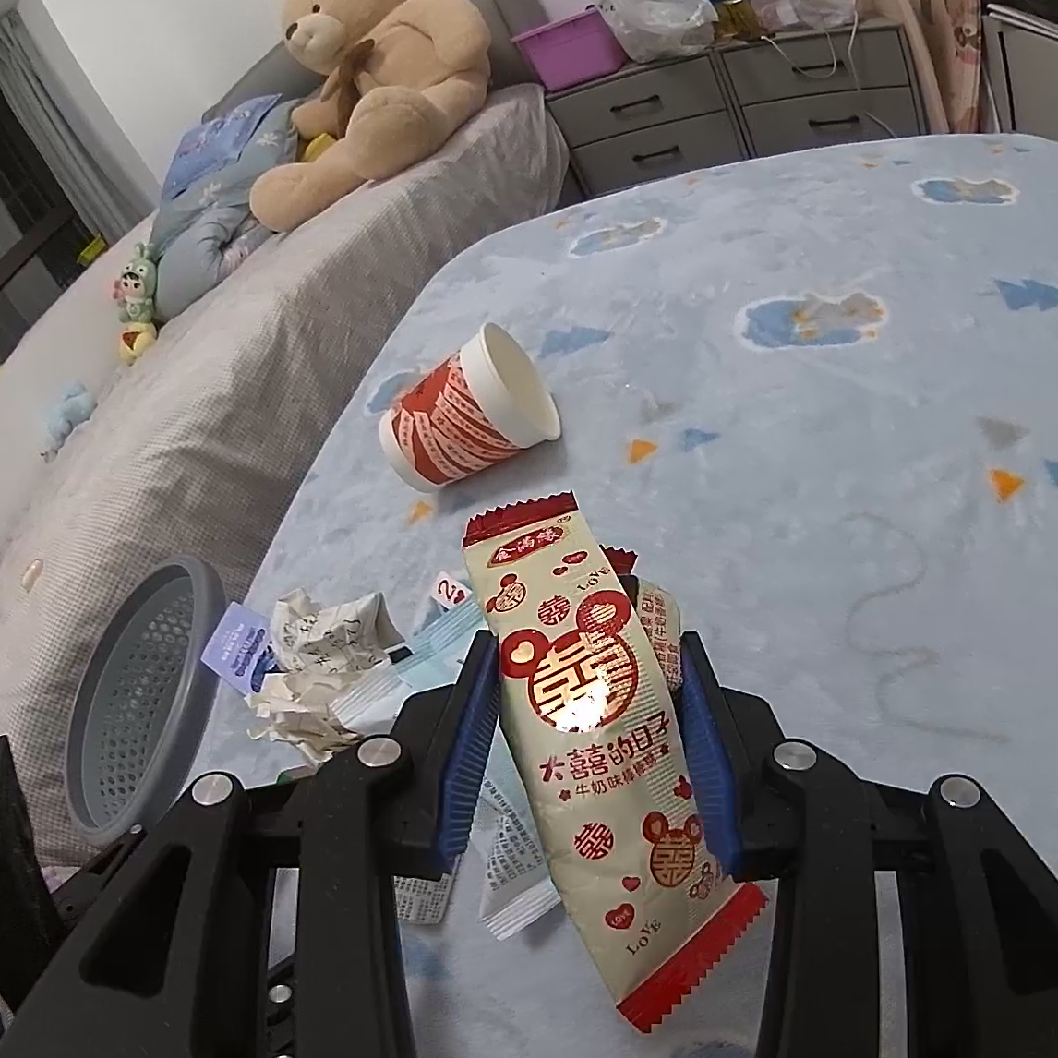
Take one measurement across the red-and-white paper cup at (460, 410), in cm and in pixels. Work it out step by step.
Actual size ≈ 5.8 cm
Edges: (438, 365), (488, 465)
Apparent size = √((488 − 438)² + (465 − 365)²) = 112 px
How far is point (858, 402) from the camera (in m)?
0.241
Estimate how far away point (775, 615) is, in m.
0.198
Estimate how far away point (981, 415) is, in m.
0.206
